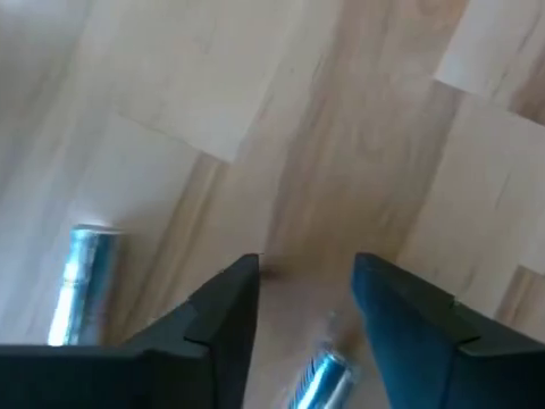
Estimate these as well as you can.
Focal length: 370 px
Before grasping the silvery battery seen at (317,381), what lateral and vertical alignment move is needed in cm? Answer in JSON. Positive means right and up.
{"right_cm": 0.1, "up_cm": -3.0}
